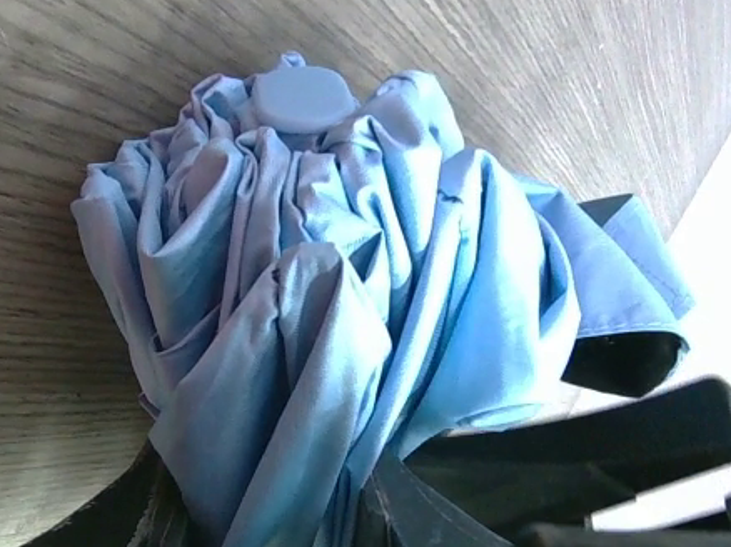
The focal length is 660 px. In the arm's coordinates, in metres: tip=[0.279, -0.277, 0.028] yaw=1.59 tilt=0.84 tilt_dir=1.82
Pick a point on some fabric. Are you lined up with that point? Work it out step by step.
Fabric: pixel (351, 291)
Spot straight below the gripper: (208, 389)
Error right in the image: about -0.010 m (as if seen from straight overhead; perspective puts the point's pixel right of the landing spot)
Error up in the image: about 0.056 m
Image right, in the arm's axes = (cos(yaw), sin(yaw)) = (cos(1.59), sin(1.59)) = (-0.019, 1.000)
Image up, in the arm's axes = (-sin(yaw), cos(yaw)) = (-1.000, -0.019)
Move = error right * image right + error up * image up = -0.010 * (-0.019, 1.000) + 0.056 * (-1.000, -0.019) = (-0.056, -0.011) m
New position = tip + move = (0.279, -0.277) + (-0.056, -0.011) = (0.223, -0.288) m
Length of the move = sqrt((-0.056)^2 + (-0.011)^2) = 0.057 m
Lined up (within 0.02 m)? 0.057 >= 0.02, so no
